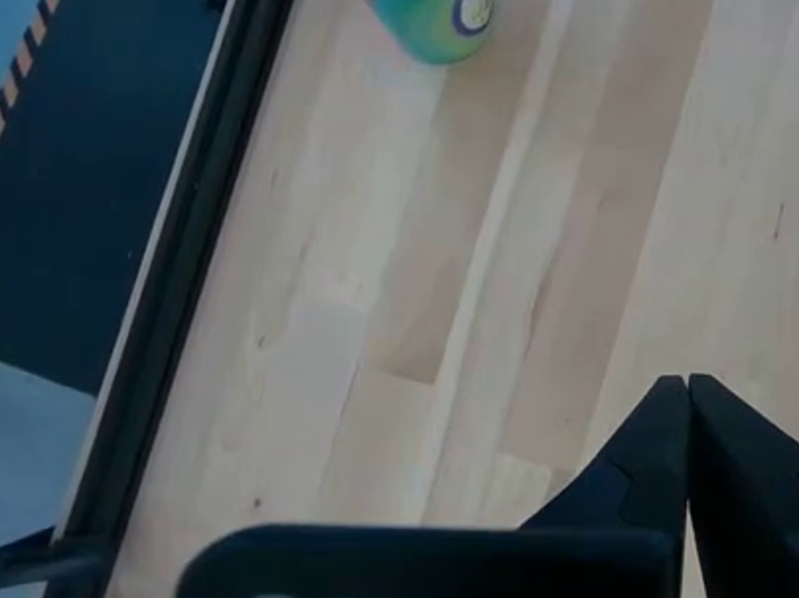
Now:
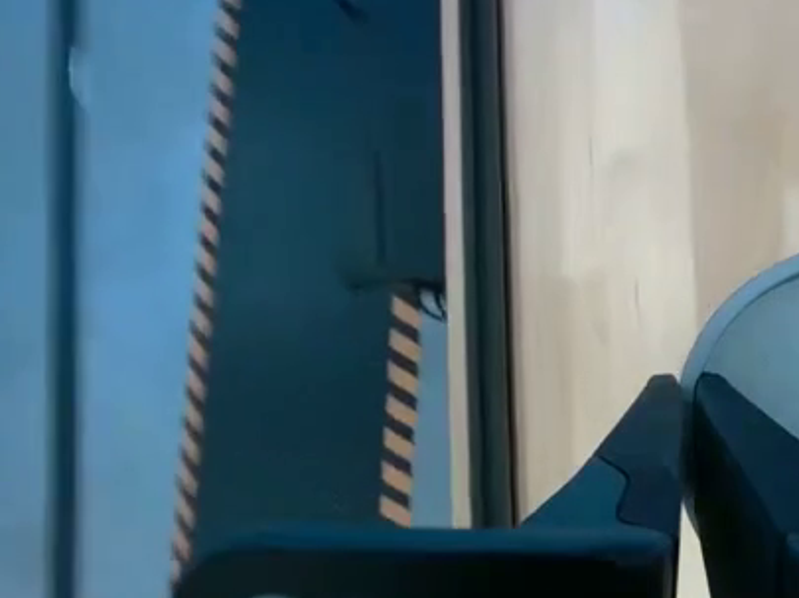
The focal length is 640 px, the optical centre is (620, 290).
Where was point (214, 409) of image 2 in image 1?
[20, 124]
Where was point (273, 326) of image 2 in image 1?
[119, 63]
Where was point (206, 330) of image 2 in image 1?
[37, 40]
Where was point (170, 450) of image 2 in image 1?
out of view
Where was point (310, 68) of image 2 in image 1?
out of view
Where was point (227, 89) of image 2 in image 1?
out of view
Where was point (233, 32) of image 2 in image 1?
out of view
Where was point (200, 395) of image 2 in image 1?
[8, 105]
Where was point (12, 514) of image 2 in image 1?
out of view
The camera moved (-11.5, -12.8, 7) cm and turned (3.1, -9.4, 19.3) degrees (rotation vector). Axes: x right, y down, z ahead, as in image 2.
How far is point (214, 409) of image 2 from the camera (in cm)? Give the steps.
In image 1: (20, 124)
Lens distortion: too large to triangulate
Depth by eye ≈ 127.6 cm
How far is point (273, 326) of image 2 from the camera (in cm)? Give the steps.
In image 1: (119, 63)
Lens distortion: too large to triangulate
Depth by eye ≈ 126.5 cm
